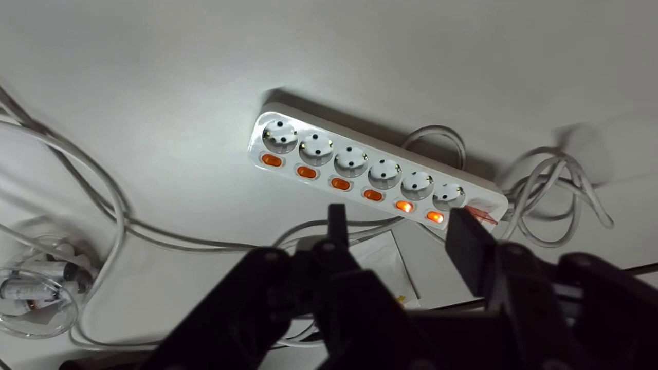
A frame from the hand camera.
Depth of the point at (548, 28) from the viewer? Report lengths in millimeters. A rough figure will do. 410 millimeters
How far is the point at (379, 48) from the point at (69, 25)? Report lengths in millimeters. A rough figure will do. 318 millimeters
Which one is more in the foreground, the point at (114, 237) or the point at (69, 25)? the point at (69, 25)
Let me know the depth of the point at (619, 242). Report lengths in millimeters. A rough figure will do. 575 millimeters
Distance from camera: which is greater, the point at (379, 48) or the point at (475, 307)? the point at (475, 307)
Give me the range from the camera to the point at (567, 31). Report lengths in millimeters. A rough figure will do. 412 millimeters
I'm wondering how far the point at (567, 31) is from the point at (475, 307). Report lengths in millimeters. A rough figure will do. 423 millimeters
